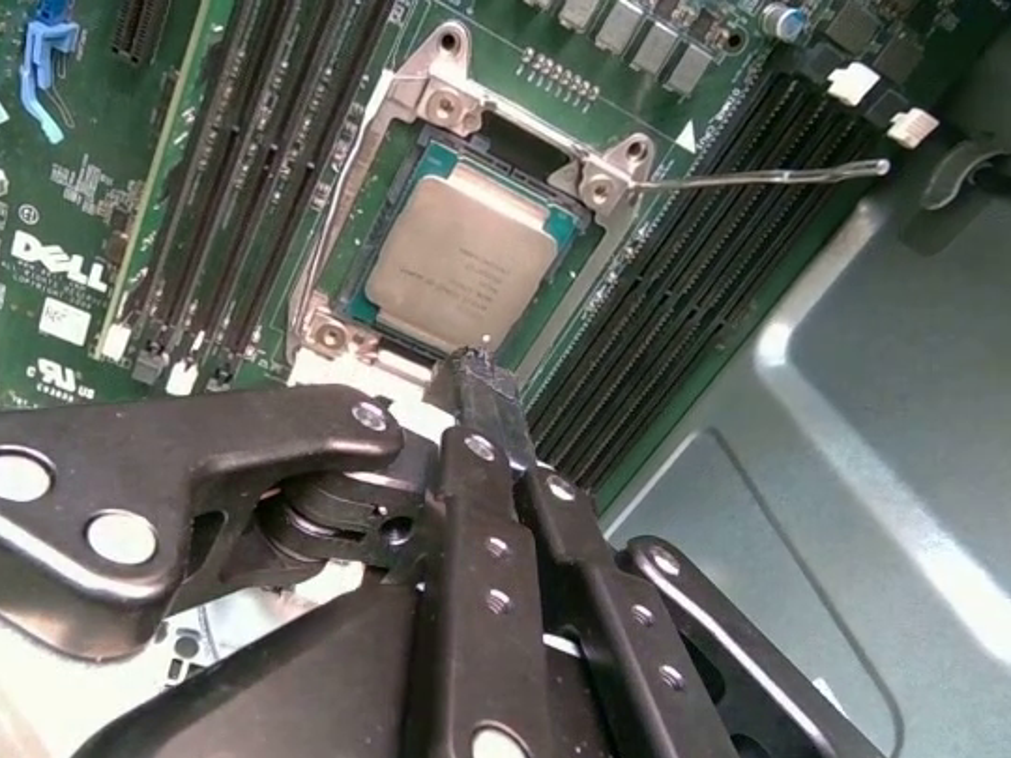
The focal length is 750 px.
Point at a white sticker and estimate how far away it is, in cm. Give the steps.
Pixel: (64, 322)
Edges: (42, 313), (87, 330)
Span in the image = sqrt((87 - 42)^2 + (330 - 313)^2) = 48 px
Actual span: about 1.4 cm
Depth = focal length * actual span / span in the image = 750 * 1.4 / 48 = 21.9 cm
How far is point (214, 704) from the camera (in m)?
0.063
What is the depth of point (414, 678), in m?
0.075
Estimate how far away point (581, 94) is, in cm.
18.5
